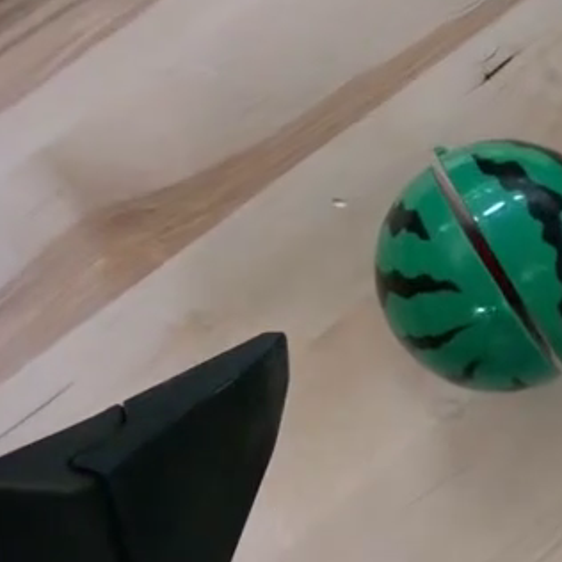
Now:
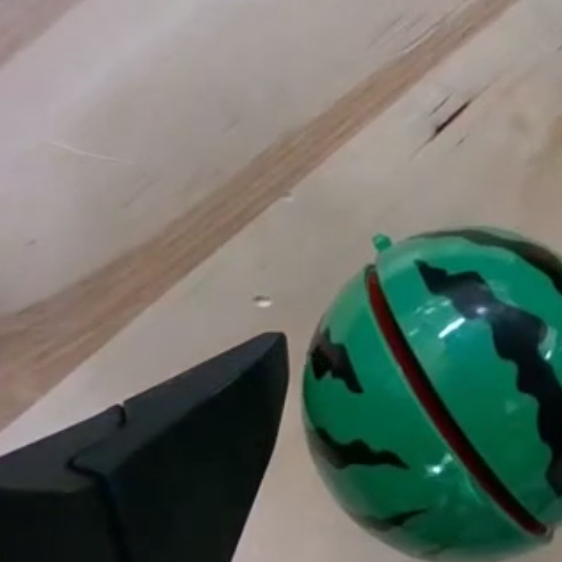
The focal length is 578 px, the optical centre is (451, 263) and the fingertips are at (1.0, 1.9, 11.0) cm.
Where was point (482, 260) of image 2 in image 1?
[522, 156]
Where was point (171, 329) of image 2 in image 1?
[267, 218]
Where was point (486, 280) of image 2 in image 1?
[523, 167]
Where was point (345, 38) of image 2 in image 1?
out of view
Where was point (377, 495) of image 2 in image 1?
[430, 318]
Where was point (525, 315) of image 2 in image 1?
[552, 195]
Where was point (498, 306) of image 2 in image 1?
[532, 186]
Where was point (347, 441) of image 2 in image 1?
[415, 276]
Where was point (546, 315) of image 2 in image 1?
out of view
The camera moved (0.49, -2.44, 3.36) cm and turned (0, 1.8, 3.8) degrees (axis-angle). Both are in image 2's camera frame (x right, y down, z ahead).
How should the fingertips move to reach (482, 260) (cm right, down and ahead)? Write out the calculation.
Same point in image 1: (522, 156)
Lens distortion: small
Corrected for the turn = (522, 156) rotated by (0, -1.8, -3.8) degrees = (496, 152)
Parallax in y = 152 - 260 = -108 px
Pixels from centre = 152 - 263 = -111 px
Depth = (focal length * move down - pixels from centre * move ahead) / parallax = (578 * (-2.44) - (-111) * 3.36) / (-108) = (-1410.32 - (-372.96)) / (-108) = -1037.36 / (-108) = 9.6 cm
Right of the camera = (x - centre x) * depth / focal length = (482 - 451) * 9.6 / 578 = 0.5 cm
Down from the camera = (y - centre y) * depth / focal length = (260 - 263) * 9.6 / 578 = 0.0 cm
From the fingertips = (right, down, depth) - fingertips = (0.5, 0.0, 9.6) - (1.0, 1.9, 11.0) = (-0.5, -1.9, -1.4) cm
If I closed now, would that point be between the fingertips? no
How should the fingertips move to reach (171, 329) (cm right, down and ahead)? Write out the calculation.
Same point in image 1: (267, 218)
Lens distortion: small
Corrected for the turn = (267, 218) rotated by (0, -1.8, -3.8) degrees = (244, 231)
Parallax in y = 231 - 329 = -98 px
Pixels from centre = 231 - 263 = -32 px
Depth = (focal length * move down - pixels from centre * move ahead) / parallax = (578 * (-2.44) - (-32) * 3.36) / (-98) = (-1410.32 - (-107.52)) / (-98) = -1302.8 / (-98) = 13.3 cm
Right of the camera = (x - centre x) * depth / focal length = (171 - 451) * 13.3 / 578 = -6.4 cm
Down from the camera = (y - centre y) * depth / focal length = (329 - 263) * 13.3 / 578 = 1.5 cm
From the fingertips = (right, down, depth) - fingertips = (-6.4, 1.5, 13.3) - (1.0, 1.9, 11.0) = (-7.4, -0.4, 2.3) cm
If I closed now, would that point be between the fingertips? no
